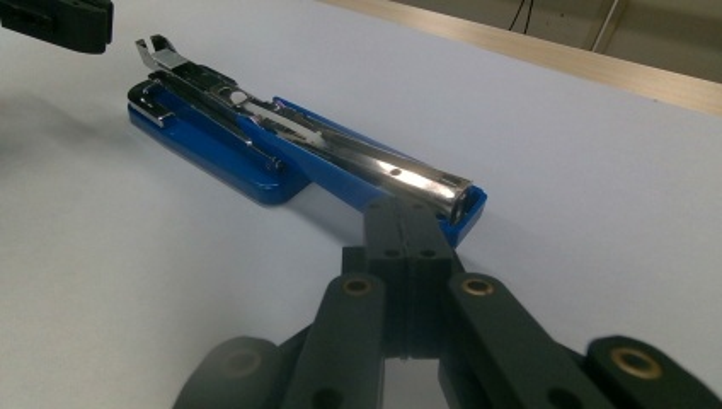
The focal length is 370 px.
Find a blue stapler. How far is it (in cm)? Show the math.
Position in the image: (271, 149)
Opposite edges: (273, 203), (314, 115)
Apparent size = √((314 - 273)² + (203 - 115)²) = 97 px
Actual size ≈ 4.4 cm
Depth = focal length · actual size / apparent size = 370 · 4.4 / 97 = 16.8 cm
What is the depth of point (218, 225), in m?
0.166
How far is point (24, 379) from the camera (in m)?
0.122
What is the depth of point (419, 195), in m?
0.125
